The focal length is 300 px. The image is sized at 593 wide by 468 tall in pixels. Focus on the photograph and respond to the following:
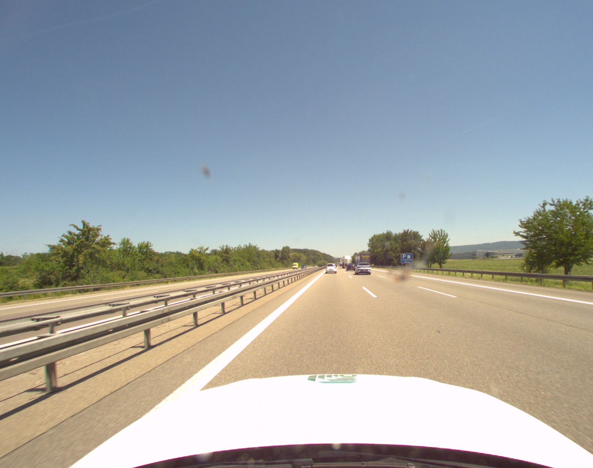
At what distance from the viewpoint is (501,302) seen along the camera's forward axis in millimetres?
10348

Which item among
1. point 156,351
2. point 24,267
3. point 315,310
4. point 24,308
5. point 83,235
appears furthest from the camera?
point 83,235

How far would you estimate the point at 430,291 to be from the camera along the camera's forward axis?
15.1 m

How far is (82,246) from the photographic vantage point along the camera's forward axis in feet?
105

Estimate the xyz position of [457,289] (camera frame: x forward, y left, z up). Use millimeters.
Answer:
(16104, -9168, -3079)

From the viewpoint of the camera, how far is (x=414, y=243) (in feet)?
224

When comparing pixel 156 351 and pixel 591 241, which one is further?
pixel 591 241

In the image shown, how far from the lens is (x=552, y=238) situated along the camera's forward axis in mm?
21909

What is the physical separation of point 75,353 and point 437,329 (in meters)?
6.44

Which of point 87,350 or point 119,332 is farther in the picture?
point 119,332

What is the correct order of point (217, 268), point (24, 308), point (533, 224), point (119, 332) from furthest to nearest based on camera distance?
point (217, 268)
point (533, 224)
point (24, 308)
point (119, 332)

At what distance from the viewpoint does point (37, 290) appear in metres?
26.9

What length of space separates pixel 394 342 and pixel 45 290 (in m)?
29.3

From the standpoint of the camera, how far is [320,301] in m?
12.0

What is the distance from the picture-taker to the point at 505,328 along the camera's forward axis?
6.26m

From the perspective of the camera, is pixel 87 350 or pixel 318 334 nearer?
pixel 87 350

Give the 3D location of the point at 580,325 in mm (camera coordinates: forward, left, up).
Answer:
(6298, -6703, -2114)

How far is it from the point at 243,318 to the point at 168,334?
201 cm

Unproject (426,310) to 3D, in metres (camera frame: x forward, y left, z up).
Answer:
(8.92, -4.08, -2.37)

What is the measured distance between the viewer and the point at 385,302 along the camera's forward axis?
1108cm

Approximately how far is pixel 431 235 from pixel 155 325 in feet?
180

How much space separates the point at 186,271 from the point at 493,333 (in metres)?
53.3

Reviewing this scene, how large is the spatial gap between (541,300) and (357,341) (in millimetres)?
9760
